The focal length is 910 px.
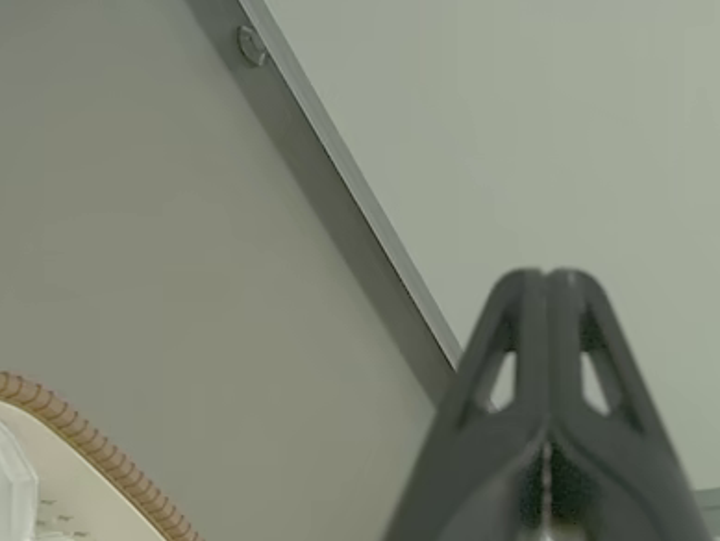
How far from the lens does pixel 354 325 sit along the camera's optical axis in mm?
875

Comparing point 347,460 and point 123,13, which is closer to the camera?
point 123,13

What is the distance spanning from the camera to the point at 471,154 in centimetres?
73.8

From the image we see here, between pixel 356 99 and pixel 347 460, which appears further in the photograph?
pixel 347 460

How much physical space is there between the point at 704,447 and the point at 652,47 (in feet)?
1.37

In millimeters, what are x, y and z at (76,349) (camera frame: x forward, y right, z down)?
(620, -178, 50)

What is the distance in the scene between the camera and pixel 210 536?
0.68 metres

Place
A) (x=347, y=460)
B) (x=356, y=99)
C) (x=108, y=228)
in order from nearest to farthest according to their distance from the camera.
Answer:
(x=108, y=228) → (x=356, y=99) → (x=347, y=460)

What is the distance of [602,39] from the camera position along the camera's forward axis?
2.094 ft

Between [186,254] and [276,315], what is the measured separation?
0.10m

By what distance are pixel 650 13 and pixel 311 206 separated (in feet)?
1.21

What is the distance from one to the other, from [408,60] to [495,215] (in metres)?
0.15

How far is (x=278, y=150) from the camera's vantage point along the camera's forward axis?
0.83m

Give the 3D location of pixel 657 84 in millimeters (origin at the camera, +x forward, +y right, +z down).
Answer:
(644, 221, -139)

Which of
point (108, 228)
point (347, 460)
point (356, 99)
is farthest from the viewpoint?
point (347, 460)

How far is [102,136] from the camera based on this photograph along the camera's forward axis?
67.3 centimetres

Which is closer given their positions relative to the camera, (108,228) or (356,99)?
(108,228)

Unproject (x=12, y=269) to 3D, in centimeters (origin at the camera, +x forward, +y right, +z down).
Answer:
(59.2, -20.8, -0.1)

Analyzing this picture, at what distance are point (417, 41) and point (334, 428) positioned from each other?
344 mm

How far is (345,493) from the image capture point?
81.0 centimetres

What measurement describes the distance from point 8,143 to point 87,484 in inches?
10.15

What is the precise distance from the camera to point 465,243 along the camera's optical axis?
2.606 ft

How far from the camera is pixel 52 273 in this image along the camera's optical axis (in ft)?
2.02
